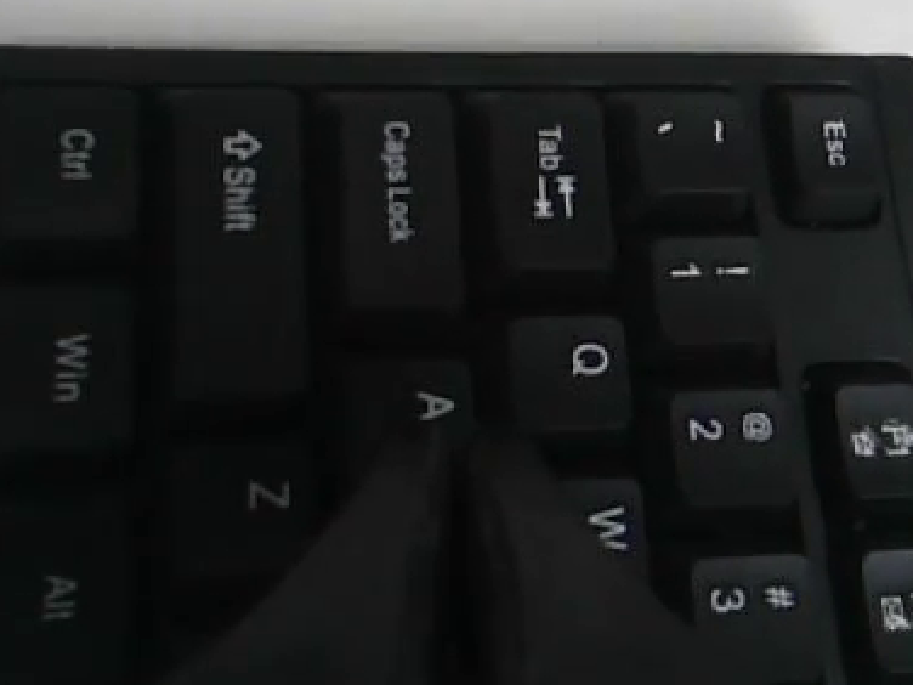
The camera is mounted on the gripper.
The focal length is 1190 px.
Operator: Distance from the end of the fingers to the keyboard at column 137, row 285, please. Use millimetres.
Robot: Roughly 48 mm.
